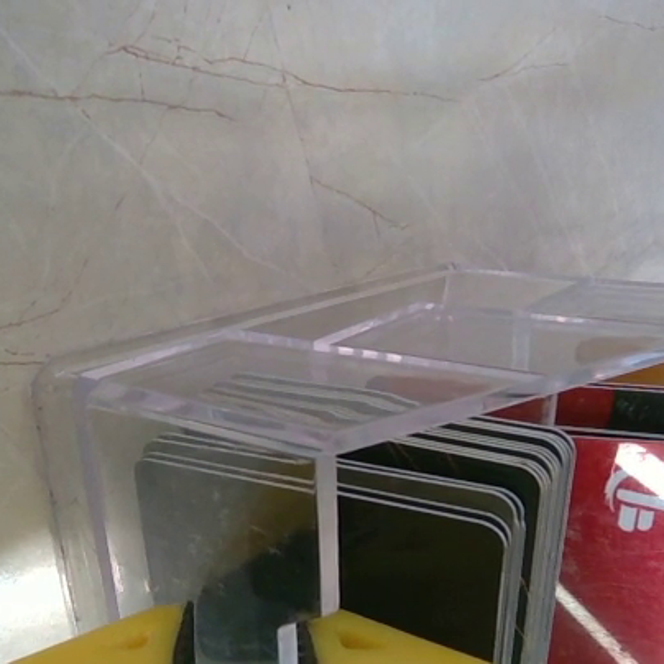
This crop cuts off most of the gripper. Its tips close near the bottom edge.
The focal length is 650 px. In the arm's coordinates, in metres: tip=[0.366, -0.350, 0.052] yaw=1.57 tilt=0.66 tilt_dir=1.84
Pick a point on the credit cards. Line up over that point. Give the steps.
Credit cards: at (429, 559)
Where the gripper would land: (244, 640)
Error right in the picture ≈ 0.015 m
Error up in the picture ≈ 0.016 m
Picture right, in the arm's axes = (cos(yaw), sin(yaw)) = (cos(1.57), sin(1.57)) = (0.001, 1.000)
Picture up, in the arm's axes = (-sin(yaw), cos(yaw)) = (-1.000, 0.001)
Move = error right × picture right + error up × picture up = 0.015 × (0.001, 1.000) + 0.016 × (-1.000, 0.001) = (-0.016, 0.015) m
New position = tip + move = (0.366, -0.350) + (-0.016, 0.015) = (0.350, -0.335) m
Length of the move = √((-0.016)² + 0.015²) = 0.022 m
Lined up to begin with (within 0.02 m)? 0.022 ≥ 0.02, so no
